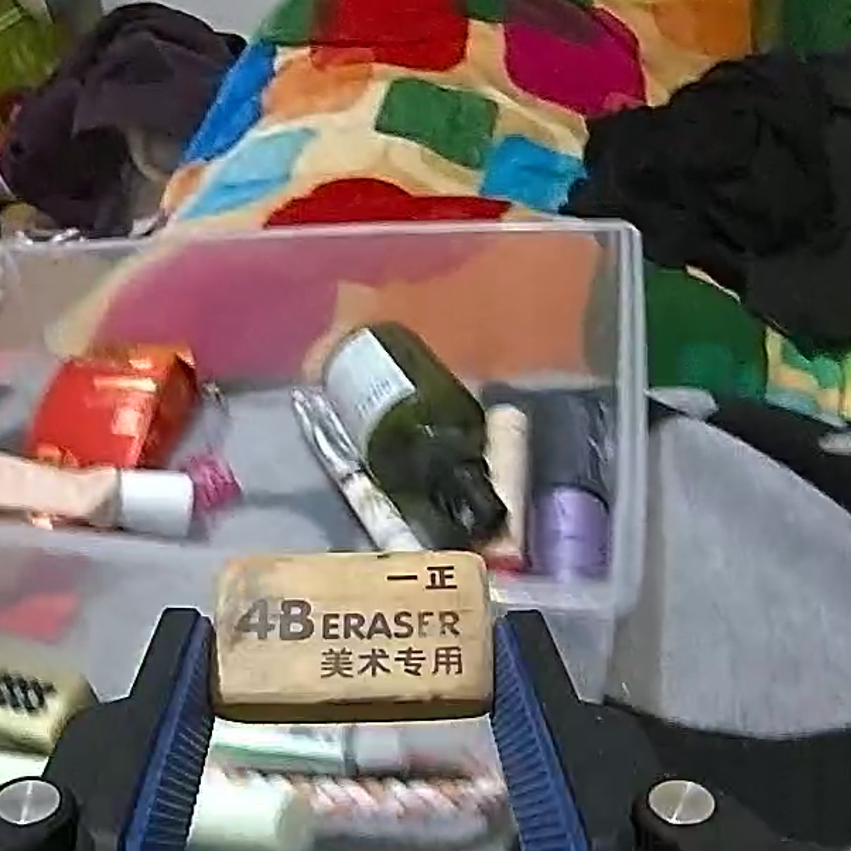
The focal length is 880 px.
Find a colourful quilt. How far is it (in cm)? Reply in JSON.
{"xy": [434, 74], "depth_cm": 74.7}
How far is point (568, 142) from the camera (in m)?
0.731
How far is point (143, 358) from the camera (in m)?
0.338
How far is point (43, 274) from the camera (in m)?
0.348
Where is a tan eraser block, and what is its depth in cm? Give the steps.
Pixel: (317, 635)
Edge pixels: (351, 554), (354, 719)
Span in the image = sqrt((354 - 351)^2 + (719 - 554)^2) = 165 px
Physical span ≈ 2.4 cm
Distance = focal length * physical span / span in the image = 880 * 2.4 / 165 = 12.8 cm
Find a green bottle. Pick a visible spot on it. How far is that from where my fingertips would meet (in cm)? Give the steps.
Where the fingertips would meet: at (349, 664), depth ≈ 12.9 cm
Green bottle: at (412, 419), depth ≈ 26.7 cm
Forward = object depth - fingertip depth = 26.7 - 12.9 = 13.8 cm
Right of the fingertips ≈ 2.0 cm
Down from the fingertips ≈ -3.8 cm
Distance = sqrt(forward^2 + right^2 + down^2) = sqrt(13.8^2 + 2.0^2 + (-3.8)^2) = 14.5 cm
